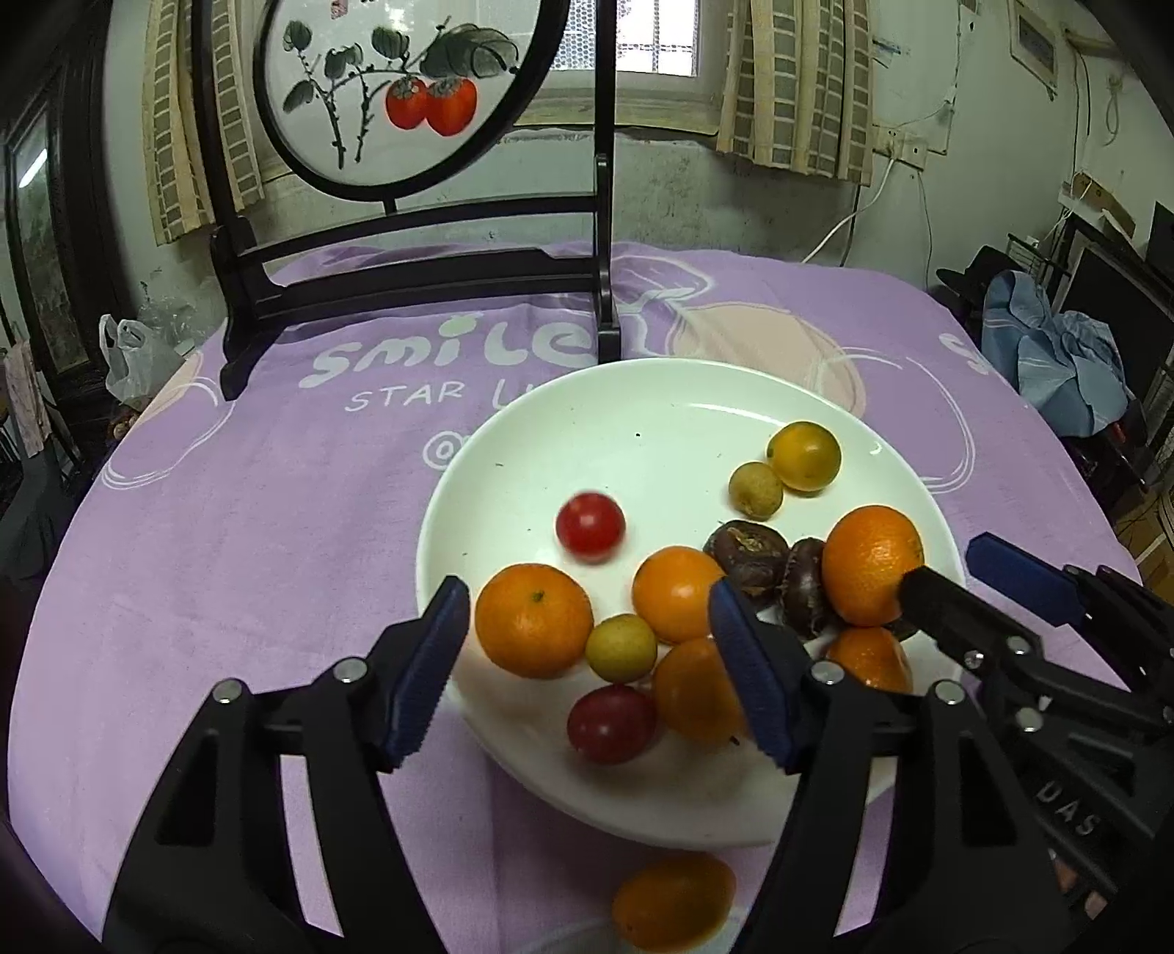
the red tomato @ (588, 525) camera depth = 18.8 cm
farther object (the orange tomato @ (670, 588) | the white plate @ (658, 435)) = The white plate
estimated width of the red tomato @ (588, 525) = 2.8 cm
